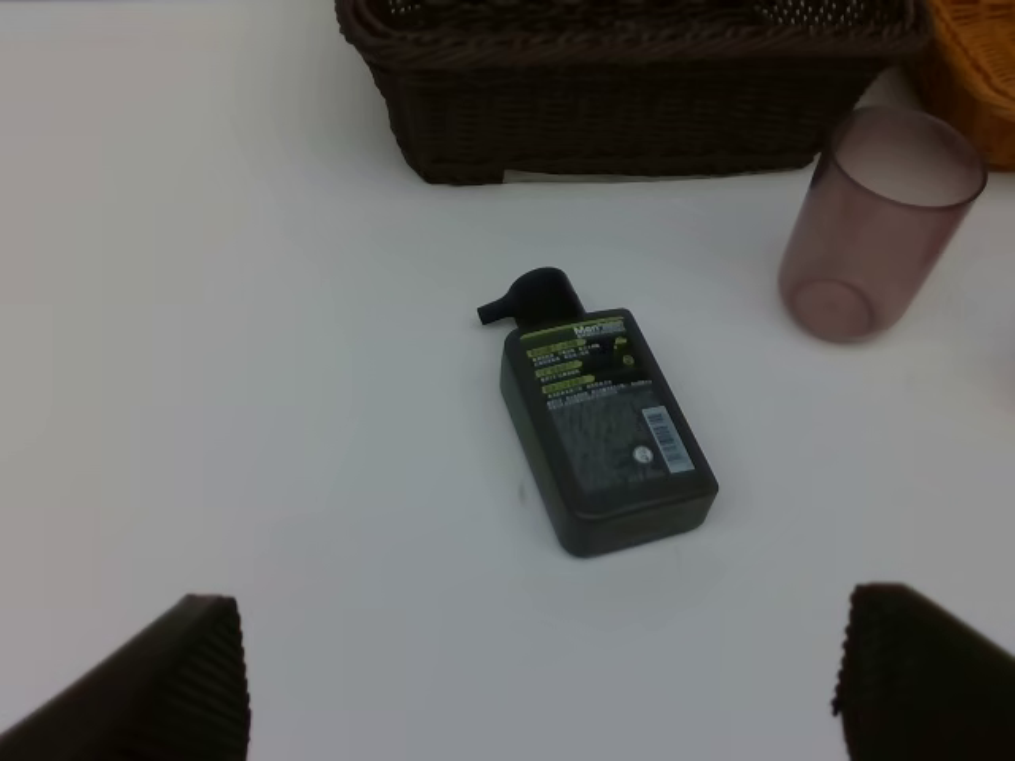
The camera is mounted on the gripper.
A grasp on the dark green flask at (601, 428) requires a jaw opening of about 0.067 m.
Relative to the camera, the dark green flask at (601, 428) sits at a depth of 0.395 m.
